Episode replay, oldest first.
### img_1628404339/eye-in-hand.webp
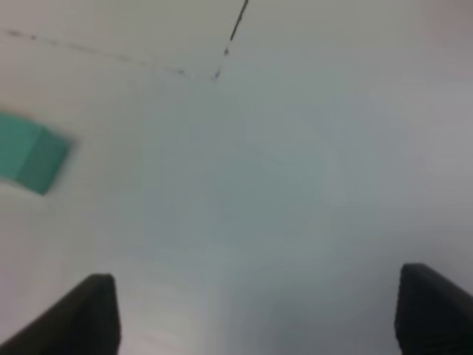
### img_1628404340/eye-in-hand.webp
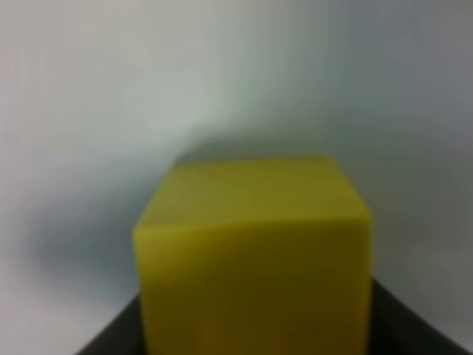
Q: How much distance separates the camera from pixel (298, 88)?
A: 10.3 cm
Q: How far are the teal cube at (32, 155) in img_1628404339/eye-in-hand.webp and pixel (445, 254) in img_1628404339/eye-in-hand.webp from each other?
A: 26.7 cm
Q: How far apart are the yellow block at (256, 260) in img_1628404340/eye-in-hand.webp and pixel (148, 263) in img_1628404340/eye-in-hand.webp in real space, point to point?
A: 1.9 cm
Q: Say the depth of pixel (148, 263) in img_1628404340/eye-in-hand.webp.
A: 8.2 cm
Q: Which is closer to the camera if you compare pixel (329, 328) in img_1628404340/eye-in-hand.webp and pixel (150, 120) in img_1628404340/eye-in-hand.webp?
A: pixel (329, 328) in img_1628404340/eye-in-hand.webp
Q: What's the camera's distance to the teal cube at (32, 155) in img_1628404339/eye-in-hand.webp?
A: 28.8 cm
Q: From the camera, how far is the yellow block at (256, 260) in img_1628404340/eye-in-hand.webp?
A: 8.1 cm
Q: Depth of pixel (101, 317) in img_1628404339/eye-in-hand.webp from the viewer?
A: 10.6 cm
